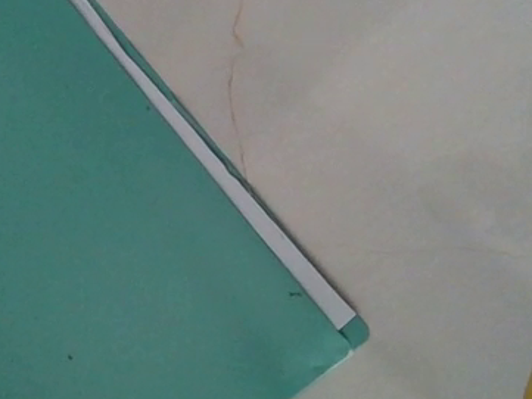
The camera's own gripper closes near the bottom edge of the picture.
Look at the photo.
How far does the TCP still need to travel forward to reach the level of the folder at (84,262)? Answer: 21.4 cm.
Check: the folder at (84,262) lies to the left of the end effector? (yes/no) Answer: Yes.
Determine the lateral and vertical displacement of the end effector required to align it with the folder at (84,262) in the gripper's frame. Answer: 8.9 cm left, then 13.0 cm down.
